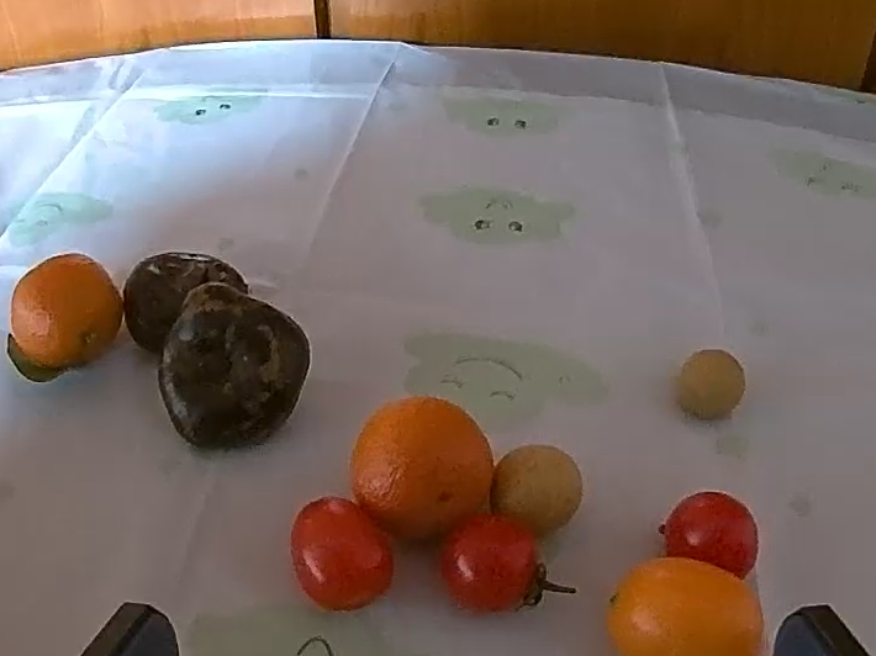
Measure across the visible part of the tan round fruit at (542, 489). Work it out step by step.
Physical size ≈ 2.7 cm
Edges: (497, 463), (578, 510)
Size in the image = sqrt((578 - 497)^2 + (510 - 463)^2) = 94 px
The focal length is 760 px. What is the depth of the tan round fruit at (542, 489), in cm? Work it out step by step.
Distance = focal length * physical size / size in the image = 760 * 2.7 / 94 = 21.8 cm
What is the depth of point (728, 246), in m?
0.322
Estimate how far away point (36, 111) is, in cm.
40.1
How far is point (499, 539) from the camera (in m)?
0.194
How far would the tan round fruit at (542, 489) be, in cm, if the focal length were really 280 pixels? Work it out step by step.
Distance = focal length * physical size / size in the image = 280 * 2.7 / 94 = 8.0 cm
